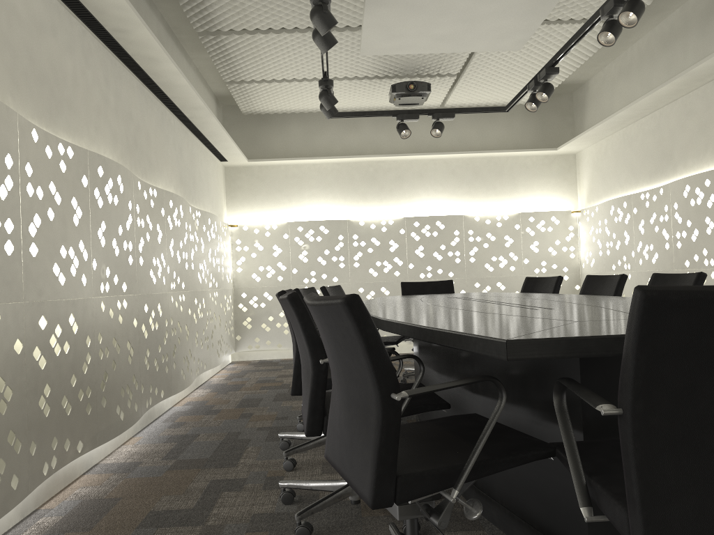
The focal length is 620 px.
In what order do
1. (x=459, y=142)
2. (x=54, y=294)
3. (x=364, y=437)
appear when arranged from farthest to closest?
(x=459, y=142), (x=54, y=294), (x=364, y=437)

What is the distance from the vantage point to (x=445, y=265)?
6357 millimetres

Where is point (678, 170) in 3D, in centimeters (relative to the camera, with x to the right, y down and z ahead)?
(240, -73, 461)

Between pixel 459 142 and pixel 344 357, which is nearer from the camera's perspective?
pixel 344 357

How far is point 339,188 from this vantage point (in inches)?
255

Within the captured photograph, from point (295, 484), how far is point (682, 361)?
152cm

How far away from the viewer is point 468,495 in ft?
6.97

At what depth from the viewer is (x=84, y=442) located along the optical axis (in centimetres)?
258

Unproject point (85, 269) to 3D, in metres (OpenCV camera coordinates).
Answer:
(-1.15, 0.01, 2.62)

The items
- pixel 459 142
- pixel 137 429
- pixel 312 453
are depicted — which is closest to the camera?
pixel 312 453

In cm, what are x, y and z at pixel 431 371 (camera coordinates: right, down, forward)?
(31, 44, 258)

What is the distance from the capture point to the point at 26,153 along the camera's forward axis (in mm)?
2185

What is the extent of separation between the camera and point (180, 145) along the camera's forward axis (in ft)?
15.2

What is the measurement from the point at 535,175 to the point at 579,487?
18.8ft

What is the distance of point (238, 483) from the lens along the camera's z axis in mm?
2452

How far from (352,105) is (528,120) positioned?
1.93 meters

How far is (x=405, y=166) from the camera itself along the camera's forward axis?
21.3 ft

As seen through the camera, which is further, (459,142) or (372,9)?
(459,142)

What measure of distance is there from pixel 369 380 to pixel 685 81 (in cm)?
389

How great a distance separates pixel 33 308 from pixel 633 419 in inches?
77.1

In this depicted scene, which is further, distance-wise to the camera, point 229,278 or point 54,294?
point 229,278

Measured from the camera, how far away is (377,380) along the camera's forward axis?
1.28 metres

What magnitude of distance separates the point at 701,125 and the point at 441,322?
3.57m
